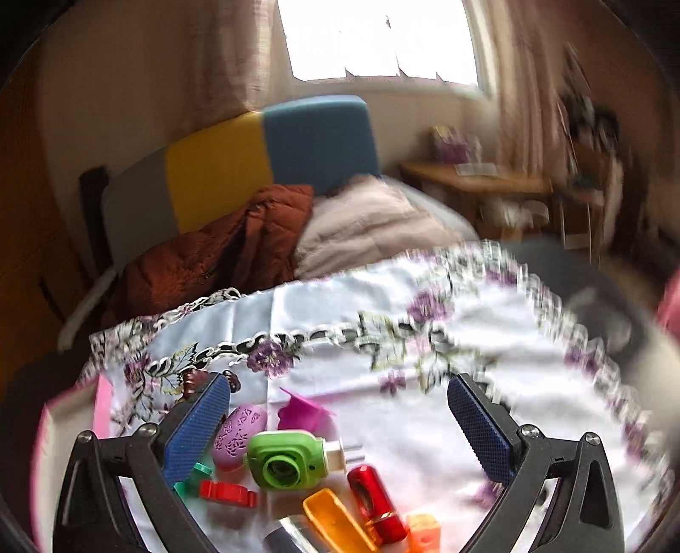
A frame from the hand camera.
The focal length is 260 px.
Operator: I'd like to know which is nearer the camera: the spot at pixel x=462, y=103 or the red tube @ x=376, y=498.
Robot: The red tube @ x=376, y=498.
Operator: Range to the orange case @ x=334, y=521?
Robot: 5.4 inches.
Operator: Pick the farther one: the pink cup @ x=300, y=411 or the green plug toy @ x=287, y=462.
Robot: The pink cup.
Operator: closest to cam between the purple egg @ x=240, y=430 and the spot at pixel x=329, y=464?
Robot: The spot at pixel x=329, y=464.
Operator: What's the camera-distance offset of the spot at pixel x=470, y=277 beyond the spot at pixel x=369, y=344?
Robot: 2.7 inches.
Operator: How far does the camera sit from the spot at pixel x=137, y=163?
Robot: 26.5 inches.
